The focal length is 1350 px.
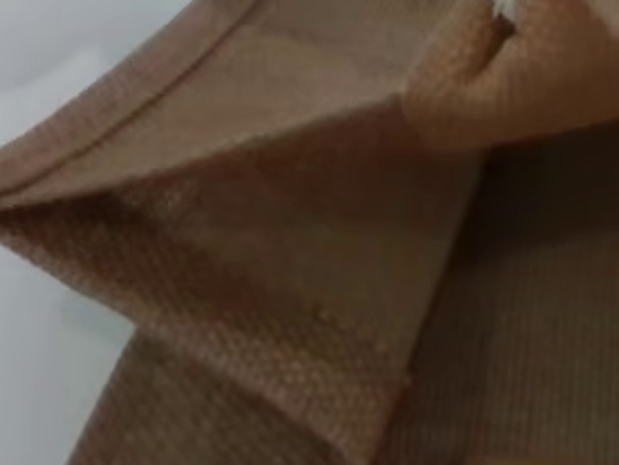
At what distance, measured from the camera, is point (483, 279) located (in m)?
0.307

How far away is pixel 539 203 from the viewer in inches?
12.56

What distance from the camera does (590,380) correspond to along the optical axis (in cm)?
28.5

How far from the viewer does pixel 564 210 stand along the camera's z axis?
317 mm

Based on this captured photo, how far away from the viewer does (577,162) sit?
32.4 cm

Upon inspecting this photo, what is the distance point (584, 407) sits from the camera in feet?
0.923
